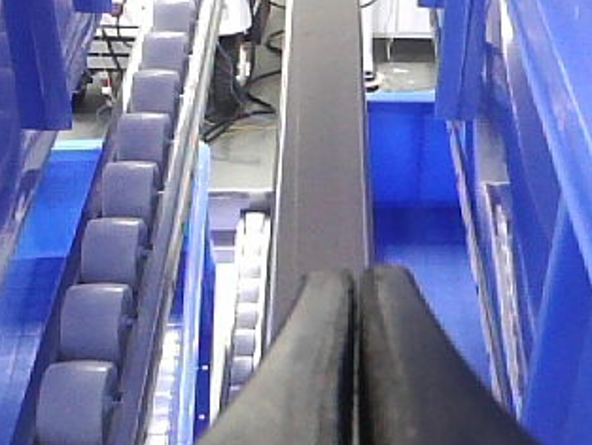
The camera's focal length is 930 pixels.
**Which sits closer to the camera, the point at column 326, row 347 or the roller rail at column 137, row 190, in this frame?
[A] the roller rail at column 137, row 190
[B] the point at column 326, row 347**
[B]

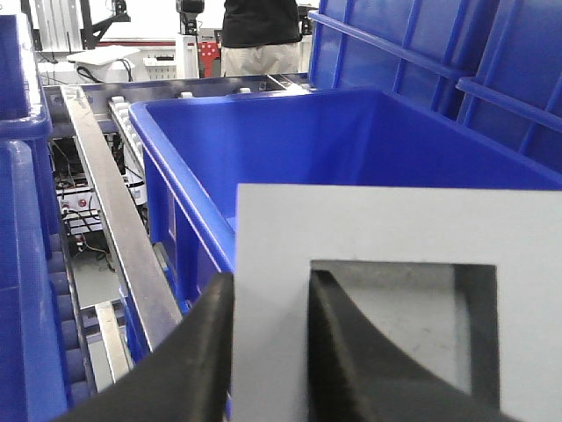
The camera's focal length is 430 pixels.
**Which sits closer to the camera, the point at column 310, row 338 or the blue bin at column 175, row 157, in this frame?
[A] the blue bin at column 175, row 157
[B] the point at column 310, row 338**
[B]

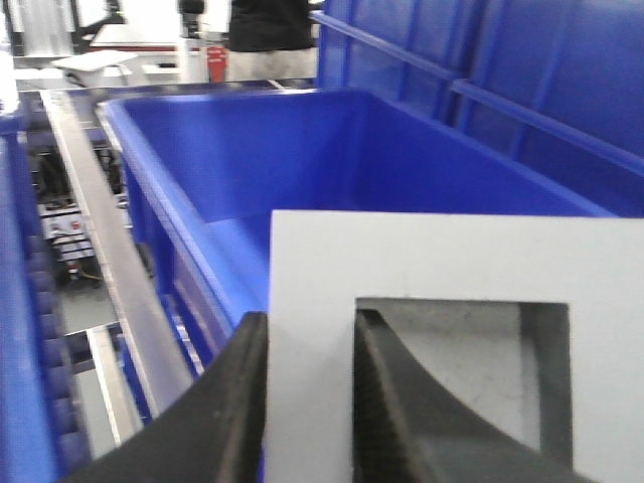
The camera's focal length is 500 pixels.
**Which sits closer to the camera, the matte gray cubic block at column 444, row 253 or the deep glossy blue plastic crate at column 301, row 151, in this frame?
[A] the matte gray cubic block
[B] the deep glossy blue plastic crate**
[A]

